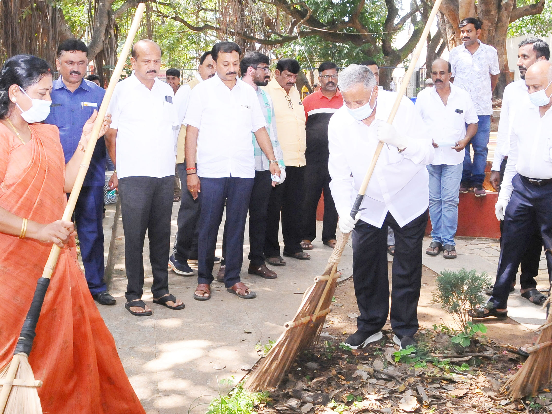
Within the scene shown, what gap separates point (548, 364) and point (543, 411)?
295 mm

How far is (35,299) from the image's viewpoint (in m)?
2.43

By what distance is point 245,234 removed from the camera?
7.76m

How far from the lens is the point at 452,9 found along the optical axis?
10.7 meters

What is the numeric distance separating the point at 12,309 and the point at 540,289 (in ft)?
14.5

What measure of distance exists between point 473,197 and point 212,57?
3.62m

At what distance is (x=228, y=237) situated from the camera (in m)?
5.15

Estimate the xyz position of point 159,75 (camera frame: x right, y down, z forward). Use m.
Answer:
(-1.00, -1.13, 5.13)

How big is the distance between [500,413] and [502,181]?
2.66 m

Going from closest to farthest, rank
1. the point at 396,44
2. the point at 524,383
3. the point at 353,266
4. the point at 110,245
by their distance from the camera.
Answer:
the point at 524,383 → the point at 353,266 → the point at 110,245 → the point at 396,44

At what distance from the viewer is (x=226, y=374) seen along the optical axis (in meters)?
3.67

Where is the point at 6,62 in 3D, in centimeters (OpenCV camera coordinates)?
(-130, -69, 286)

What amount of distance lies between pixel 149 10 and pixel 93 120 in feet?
18.6

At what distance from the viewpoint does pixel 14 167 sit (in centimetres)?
272

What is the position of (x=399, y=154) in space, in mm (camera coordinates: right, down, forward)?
(782, -330, 3797)

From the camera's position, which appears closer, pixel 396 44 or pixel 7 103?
pixel 7 103

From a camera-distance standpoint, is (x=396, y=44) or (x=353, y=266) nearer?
(x=353, y=266)

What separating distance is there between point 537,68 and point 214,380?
119 inches

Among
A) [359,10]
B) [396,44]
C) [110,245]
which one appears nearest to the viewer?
[110,245]

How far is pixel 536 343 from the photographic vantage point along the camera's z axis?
3.44 meters

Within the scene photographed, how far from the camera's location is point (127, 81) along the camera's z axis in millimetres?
4548

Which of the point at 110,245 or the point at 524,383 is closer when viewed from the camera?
the point at 524,383

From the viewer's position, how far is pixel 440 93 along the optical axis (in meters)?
6.21
